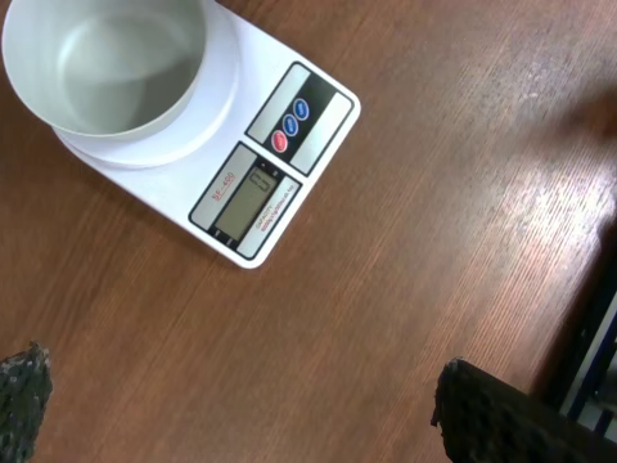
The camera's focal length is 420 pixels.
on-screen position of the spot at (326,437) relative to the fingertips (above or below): below
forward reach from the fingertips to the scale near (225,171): 21.4 cm
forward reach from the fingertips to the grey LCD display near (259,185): 21.2 cm
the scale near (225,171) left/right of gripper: left
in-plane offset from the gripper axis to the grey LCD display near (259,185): 0.7 cm right and 3.0 cm down
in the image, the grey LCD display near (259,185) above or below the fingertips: above
